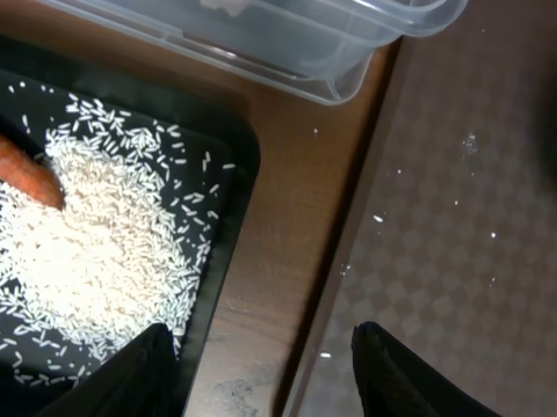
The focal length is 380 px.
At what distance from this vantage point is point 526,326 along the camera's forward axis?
0.267 meters

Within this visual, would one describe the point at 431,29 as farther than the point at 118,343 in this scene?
No

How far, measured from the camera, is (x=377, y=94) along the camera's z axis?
245mm

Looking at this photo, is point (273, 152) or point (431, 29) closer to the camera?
point (431, 29)

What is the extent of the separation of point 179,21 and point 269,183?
0.108m

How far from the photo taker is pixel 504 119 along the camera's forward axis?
261 mm

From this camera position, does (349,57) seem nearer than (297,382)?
Yes

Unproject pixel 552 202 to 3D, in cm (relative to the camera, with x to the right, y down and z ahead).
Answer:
(19.1, -0.5, 26.9)

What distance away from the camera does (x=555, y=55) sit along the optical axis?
0.268 meters

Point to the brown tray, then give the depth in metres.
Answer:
[490,232], 0.260 metres

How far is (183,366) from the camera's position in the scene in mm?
215

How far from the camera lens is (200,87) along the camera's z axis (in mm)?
224

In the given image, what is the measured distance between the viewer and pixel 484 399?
26.1cm

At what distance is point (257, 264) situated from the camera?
0.233 m

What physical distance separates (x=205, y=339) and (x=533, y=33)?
29.8cm

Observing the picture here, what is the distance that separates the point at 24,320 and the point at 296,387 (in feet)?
0.542

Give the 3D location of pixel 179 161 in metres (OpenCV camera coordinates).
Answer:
(-0.059, -0.028, 0.220)

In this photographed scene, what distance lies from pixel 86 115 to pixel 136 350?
0.178 m
